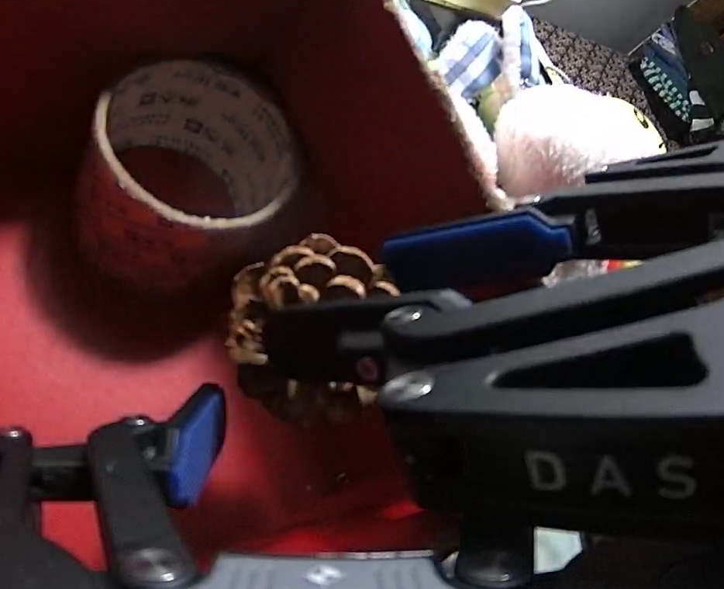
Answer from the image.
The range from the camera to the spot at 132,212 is 18.3 centimeters.
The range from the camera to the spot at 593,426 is 5.7 centimeters.
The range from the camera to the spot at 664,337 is 6.4 centimeters.
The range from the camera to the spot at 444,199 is 18.0 centimeters.
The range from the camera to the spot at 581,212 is 13.6 centimeters.
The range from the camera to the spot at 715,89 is 100.7 centimeters.
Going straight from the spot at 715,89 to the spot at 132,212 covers 124.1 centimeters.
